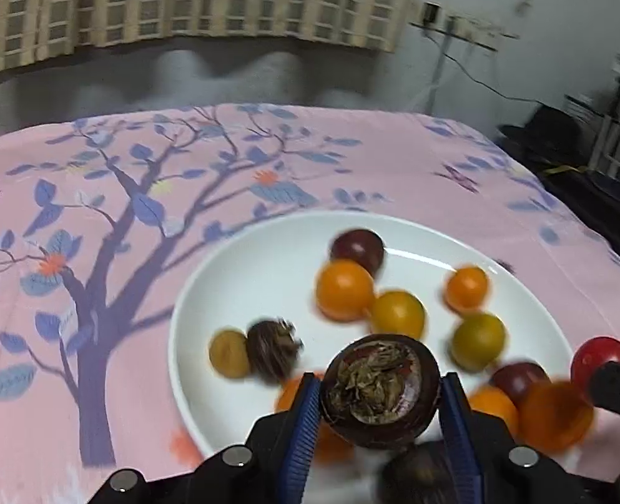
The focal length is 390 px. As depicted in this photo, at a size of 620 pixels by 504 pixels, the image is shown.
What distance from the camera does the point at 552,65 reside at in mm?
1091

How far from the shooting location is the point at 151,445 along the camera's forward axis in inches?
6.71

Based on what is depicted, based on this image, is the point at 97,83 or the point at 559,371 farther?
the point at 97,83

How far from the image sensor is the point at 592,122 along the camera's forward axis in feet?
3.477

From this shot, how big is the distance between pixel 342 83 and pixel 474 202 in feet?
2.435

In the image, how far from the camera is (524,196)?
18.17 inches

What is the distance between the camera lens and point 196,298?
22.3cm

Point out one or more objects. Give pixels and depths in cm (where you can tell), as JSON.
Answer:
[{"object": "dark brown round fruit", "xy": [381, 395], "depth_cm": 10.1}, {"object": "white plate", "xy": [233, 278], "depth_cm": 25.4}, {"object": "red tomato", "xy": [597, 356], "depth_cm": 11.4}, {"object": "pink floral tablecloth", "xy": [41, 316]}]

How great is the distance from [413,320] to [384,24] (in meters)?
0.869

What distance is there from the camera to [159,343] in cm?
22.6

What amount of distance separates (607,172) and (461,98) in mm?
573

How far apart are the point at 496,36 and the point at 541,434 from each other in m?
1.283

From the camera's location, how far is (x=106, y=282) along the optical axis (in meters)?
0.259

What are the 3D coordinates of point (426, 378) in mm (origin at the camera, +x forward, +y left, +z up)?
(105, -34, -37)

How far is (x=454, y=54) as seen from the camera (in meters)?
1.034

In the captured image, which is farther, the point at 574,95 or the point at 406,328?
the point at 574,95

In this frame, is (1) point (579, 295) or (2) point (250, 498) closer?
(2) point (250, 498)

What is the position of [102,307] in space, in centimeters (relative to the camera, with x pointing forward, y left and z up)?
(24.0, 14.7, -3.4)
